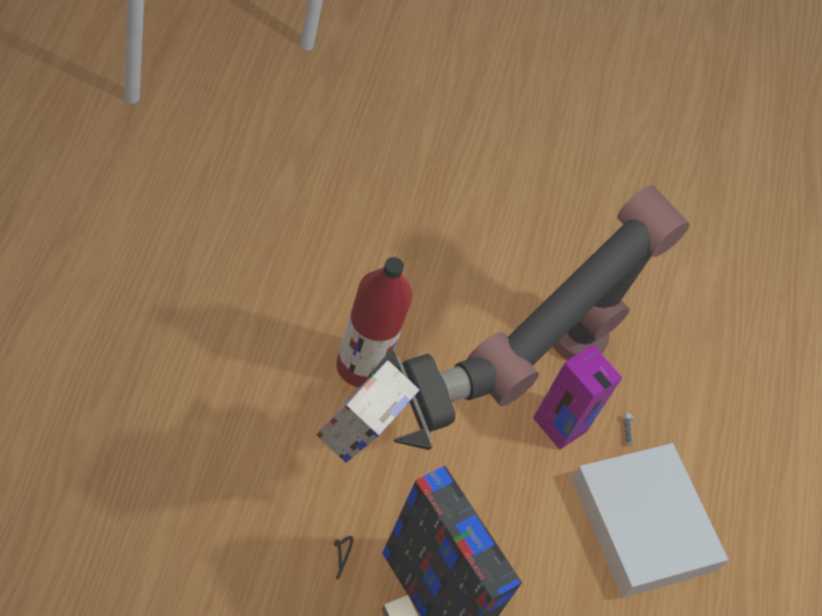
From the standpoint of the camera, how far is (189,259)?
2402mm

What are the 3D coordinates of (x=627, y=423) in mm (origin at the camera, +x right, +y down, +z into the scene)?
(378, 203, 2380)

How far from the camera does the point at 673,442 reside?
94.26 inches

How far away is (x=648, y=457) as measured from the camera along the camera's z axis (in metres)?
2.307

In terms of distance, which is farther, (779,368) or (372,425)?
(779,368)

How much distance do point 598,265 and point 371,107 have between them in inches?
28.66

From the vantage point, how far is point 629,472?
2284mm

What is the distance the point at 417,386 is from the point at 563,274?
1.982ft

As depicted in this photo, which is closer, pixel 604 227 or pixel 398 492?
pixel 398 492

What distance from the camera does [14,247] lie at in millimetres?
2345

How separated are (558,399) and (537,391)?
127mm

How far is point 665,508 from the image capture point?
2.261 m

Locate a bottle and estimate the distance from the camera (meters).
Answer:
(374,322), 2.157 meters

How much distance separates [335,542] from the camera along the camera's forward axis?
7.090ft

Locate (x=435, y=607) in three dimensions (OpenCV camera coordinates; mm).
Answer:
(37, 454, 2062)

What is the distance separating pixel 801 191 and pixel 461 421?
949mm

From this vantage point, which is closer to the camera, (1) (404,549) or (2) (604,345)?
(1) (404,549)

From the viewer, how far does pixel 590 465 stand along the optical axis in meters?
2.277
